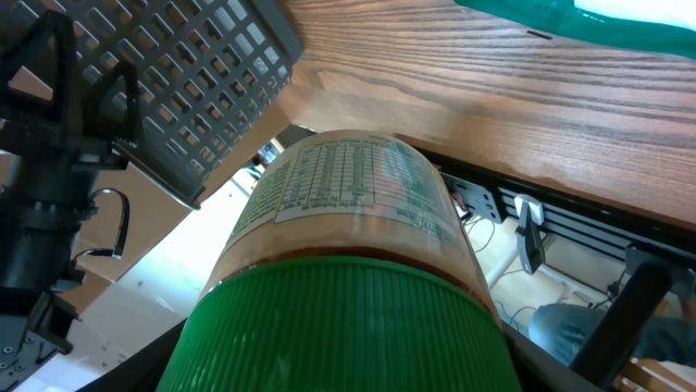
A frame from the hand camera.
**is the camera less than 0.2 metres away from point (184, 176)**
no

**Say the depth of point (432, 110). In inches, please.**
15.9 inches

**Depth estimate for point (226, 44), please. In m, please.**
0.448 metres

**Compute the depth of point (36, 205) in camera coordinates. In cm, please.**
26.5 centimetres

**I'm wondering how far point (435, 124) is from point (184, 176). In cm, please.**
32.2 centimetres

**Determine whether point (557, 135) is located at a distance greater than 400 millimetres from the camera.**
no

